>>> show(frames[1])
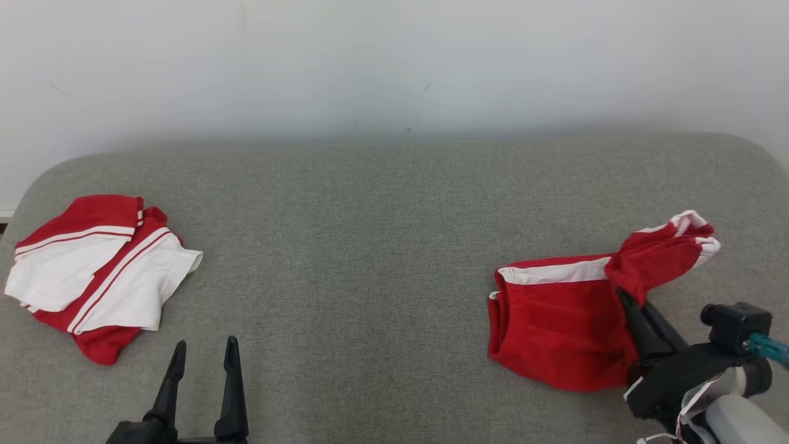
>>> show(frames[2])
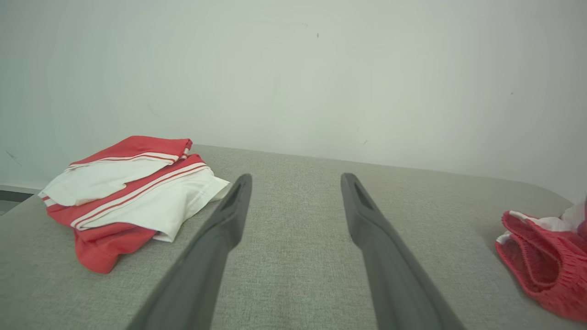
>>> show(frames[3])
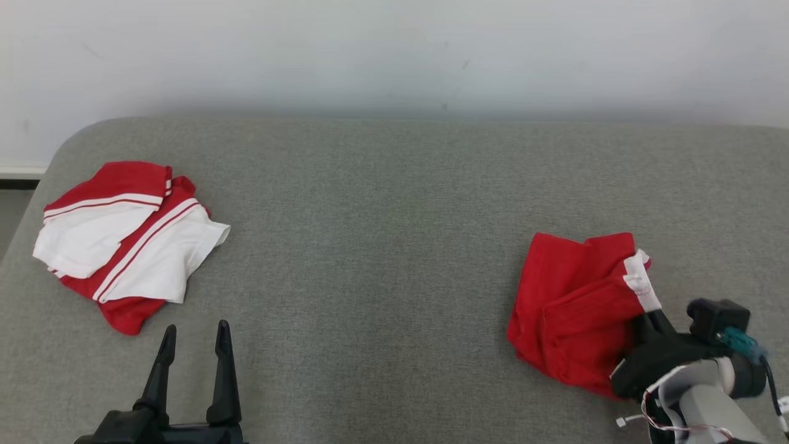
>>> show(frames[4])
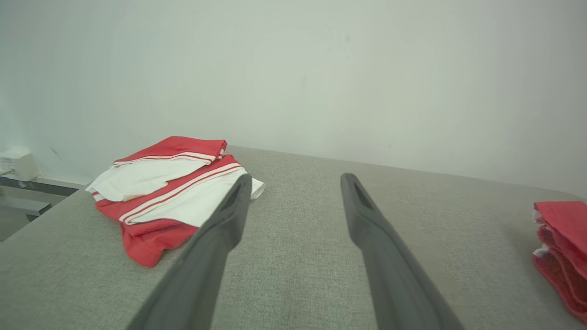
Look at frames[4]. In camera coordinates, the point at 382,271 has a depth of 0.065 meters.
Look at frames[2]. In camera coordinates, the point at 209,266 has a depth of 0.066 meters.
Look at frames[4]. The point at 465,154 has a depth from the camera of 0.632 meters.
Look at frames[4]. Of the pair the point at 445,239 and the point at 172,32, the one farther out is the point at 172,32.
